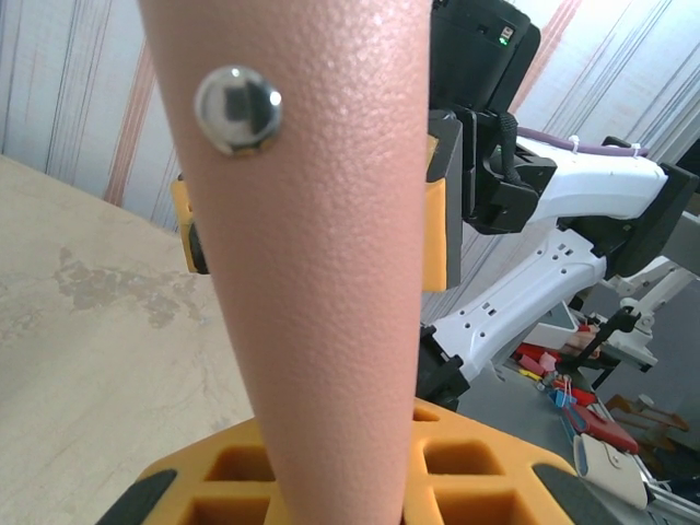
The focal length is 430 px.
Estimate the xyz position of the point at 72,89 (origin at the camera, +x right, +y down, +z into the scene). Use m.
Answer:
(-0.439, -0.274, 0.678)

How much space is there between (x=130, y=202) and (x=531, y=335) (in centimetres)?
82.3

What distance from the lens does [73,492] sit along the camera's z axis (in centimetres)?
33.0

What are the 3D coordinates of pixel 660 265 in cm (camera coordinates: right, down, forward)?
(86.2, 1.5, 115.6)

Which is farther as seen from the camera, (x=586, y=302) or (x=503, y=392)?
(x=586, y=302)

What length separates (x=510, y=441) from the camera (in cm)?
6.9

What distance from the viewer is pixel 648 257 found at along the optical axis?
449 mm

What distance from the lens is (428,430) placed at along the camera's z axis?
7.4cm

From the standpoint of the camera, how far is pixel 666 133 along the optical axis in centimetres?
66.0

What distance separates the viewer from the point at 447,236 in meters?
0.134

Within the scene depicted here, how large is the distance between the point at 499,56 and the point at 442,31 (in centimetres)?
3.3

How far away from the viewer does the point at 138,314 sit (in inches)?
20.30

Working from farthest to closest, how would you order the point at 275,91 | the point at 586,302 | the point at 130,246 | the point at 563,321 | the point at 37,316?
the point at 586,302, the point at 563,321, the point at 130,246, the point at 37,316, the point at 275,91

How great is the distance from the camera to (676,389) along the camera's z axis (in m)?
2.414

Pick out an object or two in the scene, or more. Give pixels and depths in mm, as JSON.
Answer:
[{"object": "card holder", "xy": [317, 273], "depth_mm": 37}]

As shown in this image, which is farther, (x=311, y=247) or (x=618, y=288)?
(x=618, y=288)

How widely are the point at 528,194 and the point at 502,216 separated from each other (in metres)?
0.022

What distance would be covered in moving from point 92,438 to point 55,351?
107mm
